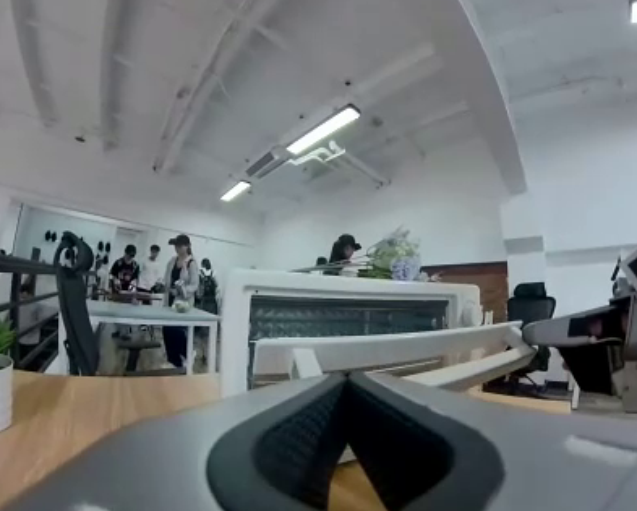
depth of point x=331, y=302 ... 12.6 in
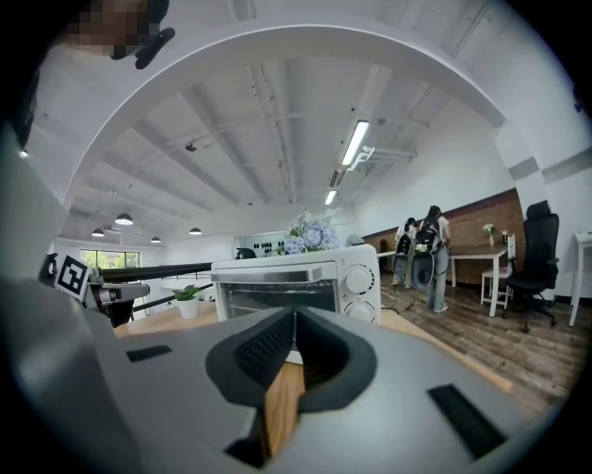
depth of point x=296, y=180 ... 184.9 in
